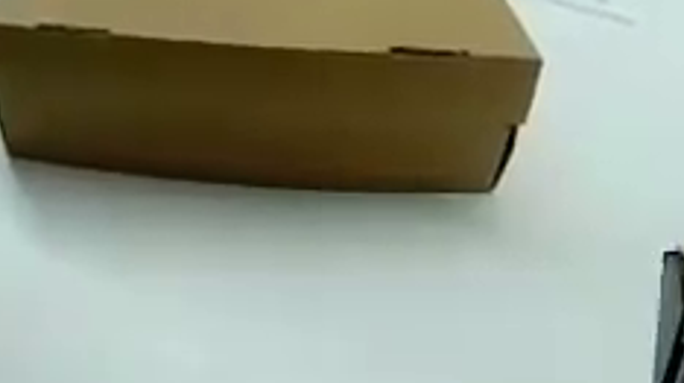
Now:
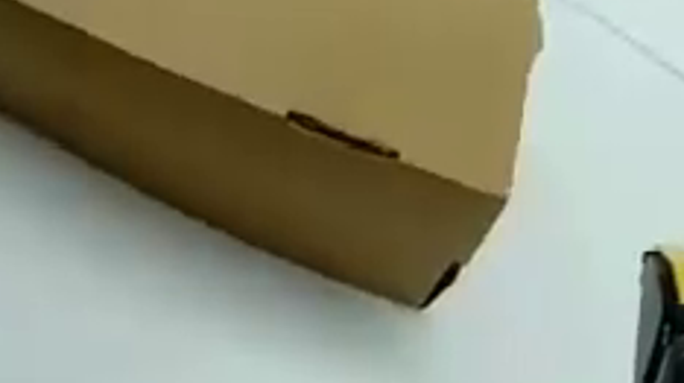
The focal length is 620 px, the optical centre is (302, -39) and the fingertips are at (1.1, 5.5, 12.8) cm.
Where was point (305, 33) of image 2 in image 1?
[357, 8]
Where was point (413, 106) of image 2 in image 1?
[448, 31]
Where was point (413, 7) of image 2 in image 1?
out of view
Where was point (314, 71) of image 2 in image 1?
[378, 28]
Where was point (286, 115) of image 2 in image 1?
[387, 51]
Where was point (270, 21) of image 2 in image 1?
[330, 6]
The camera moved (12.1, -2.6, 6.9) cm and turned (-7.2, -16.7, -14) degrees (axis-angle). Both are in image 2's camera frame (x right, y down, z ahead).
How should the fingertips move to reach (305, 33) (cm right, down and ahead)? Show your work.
Same point in image 1: (357, 8)
Lens distortion: small
With the camera's turn undone = (357, 8) rotated by (7.2, 16.7, 14) degrees = (543, -33)
Disparity in x = 543 - 305 = 238 px
Pixels from centre = 543 - 302 = 241 px
Depth = (focal length * move right - pixels from centre * move ahead) / disparity = (620 * 12.1 - 241 * 6.9) / 238 = (7502 - 1662.9) / 238 = 5839.1 / 238 = 24.5 cm
Right of the camera = (x - centre x) * depth / focal length = (305 - 302) * 24.5 / 620 = 0.1 cm
Down from the camera = (y - centre y) * depth / focal length = (33 - (-39)) * 24.5 / 620 = 2.8 cm
Offset = (right, down, depth) - fingertips = (0.1, 2.8, 24.5) - (1.1, 5.5, 12.8) = (-1.0, -2.7, 11.7) cm
Between the fingers? no
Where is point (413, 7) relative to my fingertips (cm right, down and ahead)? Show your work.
Same point in image 1: out of view, so can't triangulate
Depth ~ 27.2 cm
Right of the camera = (x - centre x) * depth / focal length = (413 - 302) * 27.2 / 620 = 4.9 cm
Down from the camera = (y - centre y) * depth / focal length = (7 - (-39)) * 27.2 / 620 = 2.0 cm
Offset = (right, down, depth) - fingertips = (4.9, 2.0, 27.2) - (1.1, 5.5, 12.8) = (3.8, -3.5, 14.4) cm
Between the fingers? no
